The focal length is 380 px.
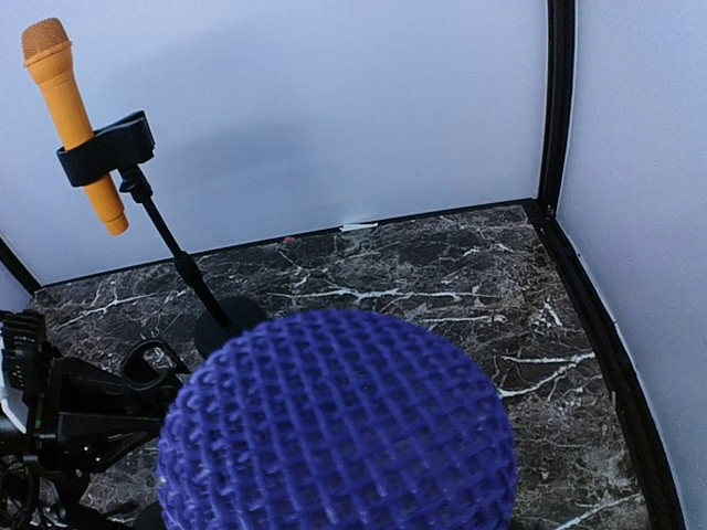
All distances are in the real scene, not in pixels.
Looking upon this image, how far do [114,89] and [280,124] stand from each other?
0.890 ft

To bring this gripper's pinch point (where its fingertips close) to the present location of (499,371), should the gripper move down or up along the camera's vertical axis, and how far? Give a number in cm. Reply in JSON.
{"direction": "down", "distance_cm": 6.8}

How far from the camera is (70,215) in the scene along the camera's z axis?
2.048ft

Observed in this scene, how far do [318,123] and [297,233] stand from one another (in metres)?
0.214

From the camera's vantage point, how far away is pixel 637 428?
1.001ft

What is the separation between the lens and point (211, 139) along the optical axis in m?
0.535

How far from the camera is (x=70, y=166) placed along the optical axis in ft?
0.939

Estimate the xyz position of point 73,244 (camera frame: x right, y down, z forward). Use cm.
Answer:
(-58.8, -4.6, 68.0)

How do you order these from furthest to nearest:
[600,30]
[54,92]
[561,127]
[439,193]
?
[439,193] > [561,127] > [600,30] > [54,92]

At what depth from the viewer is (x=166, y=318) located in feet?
1.863

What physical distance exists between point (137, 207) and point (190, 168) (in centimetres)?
14.7

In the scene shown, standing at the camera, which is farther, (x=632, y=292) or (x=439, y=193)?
(x=439, y=193)

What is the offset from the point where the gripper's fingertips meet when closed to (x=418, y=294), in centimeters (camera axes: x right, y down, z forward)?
(10.0, -1.4, 40.6)

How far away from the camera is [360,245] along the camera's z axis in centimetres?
59.1

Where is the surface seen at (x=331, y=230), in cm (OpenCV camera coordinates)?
(-2.0, -6.2, 66.1)

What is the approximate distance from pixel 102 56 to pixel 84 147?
0.271m

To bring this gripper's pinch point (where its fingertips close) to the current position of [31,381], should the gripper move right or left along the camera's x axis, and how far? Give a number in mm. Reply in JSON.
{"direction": "left", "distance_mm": 185}

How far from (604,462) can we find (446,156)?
1.557 ft

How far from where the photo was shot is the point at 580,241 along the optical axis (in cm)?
52.3

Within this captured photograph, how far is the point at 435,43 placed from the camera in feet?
1.440

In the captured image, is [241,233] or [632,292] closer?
[632,292]

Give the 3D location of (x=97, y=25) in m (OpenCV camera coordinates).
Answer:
(-0.354, -0.346, 0.389)

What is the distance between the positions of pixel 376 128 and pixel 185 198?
1.119 feet

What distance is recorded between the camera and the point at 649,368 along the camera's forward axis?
1.145ft

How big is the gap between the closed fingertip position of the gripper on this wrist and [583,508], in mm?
62

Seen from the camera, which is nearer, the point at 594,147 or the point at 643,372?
the point at 643,372

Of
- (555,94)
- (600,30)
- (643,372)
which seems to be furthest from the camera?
(555,94)
